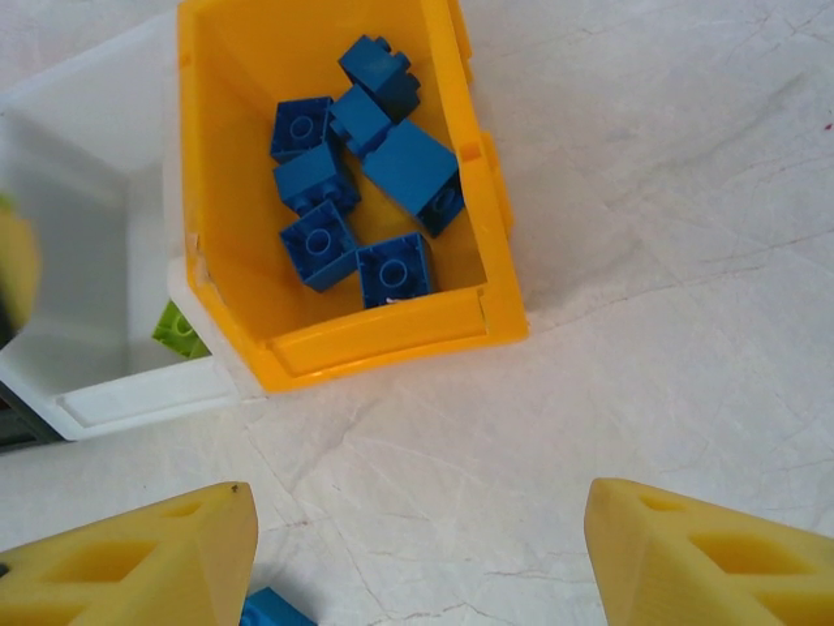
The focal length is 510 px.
From the camera's perspective, is 'to the right of the small lime-green plastic brick located at (175, 333)' a wrong description of where the long blue studded brick located at (369, 64) is? No
Asked to hand over the right-hand one of the two as seen in the picture, which would you give, the small lime-green plastic brick located at (175, 333) or the long blue studded brick located at (369, 64)? The long blue studded brick
